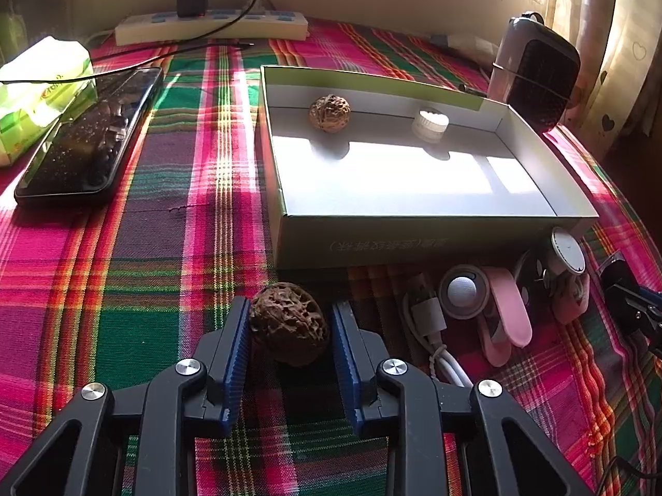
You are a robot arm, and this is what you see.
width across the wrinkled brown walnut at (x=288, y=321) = 0.031 m
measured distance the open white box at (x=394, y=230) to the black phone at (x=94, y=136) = 0.190 m
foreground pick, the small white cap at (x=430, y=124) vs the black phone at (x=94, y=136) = the black phone
